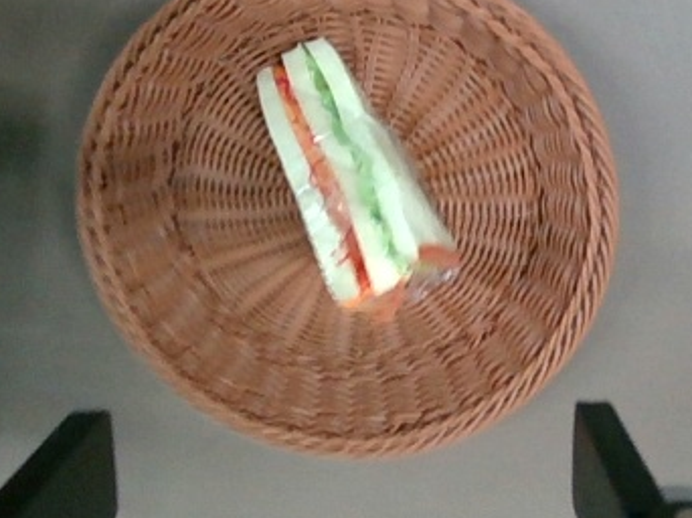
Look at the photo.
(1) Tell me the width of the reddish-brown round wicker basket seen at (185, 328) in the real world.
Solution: 29.0 cm.
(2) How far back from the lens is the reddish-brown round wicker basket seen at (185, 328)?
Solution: 46.6 cm.
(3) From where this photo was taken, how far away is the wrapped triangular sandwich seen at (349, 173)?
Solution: 37.8 cm.
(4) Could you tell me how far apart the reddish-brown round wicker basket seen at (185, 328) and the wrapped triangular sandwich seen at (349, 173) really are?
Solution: 17.0 cm.
